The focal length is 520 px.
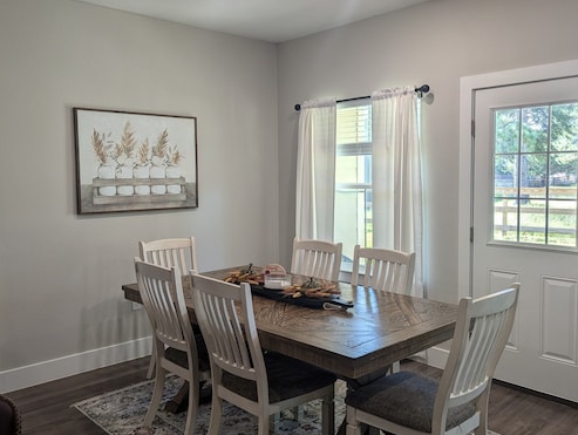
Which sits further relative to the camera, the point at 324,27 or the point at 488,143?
the point at 324,27

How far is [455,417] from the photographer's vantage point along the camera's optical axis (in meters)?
2.03

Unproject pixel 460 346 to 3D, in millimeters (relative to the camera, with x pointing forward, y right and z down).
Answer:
(1821, 599, 451)

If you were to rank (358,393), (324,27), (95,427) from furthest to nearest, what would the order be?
(324,27) > (95,427) > (358,393)

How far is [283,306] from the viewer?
104 inches

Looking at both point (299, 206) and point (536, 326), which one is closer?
point (536, 326)

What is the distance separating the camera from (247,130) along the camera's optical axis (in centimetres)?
471

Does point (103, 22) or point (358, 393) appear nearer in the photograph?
point (358, 393)

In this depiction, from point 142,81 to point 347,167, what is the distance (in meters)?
1.79

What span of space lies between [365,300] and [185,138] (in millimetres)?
2226

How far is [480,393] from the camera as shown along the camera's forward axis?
6.94ft

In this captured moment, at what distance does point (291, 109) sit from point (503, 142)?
2055mm

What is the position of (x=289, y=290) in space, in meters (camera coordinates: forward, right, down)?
(2.82, 0.00, 0.39)

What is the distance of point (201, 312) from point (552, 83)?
2.44m

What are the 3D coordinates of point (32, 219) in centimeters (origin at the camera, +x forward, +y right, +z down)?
(349, -172, 2)

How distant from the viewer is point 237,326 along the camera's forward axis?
2205 mm

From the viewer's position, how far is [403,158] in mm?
3790

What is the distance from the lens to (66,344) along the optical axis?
3.71 m

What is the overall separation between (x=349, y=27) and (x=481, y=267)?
2180 mm

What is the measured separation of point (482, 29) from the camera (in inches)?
134

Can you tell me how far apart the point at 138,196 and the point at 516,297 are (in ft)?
9.33

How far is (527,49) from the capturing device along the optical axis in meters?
3.20

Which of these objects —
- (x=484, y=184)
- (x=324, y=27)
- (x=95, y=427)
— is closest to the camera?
(x=95, y=427)
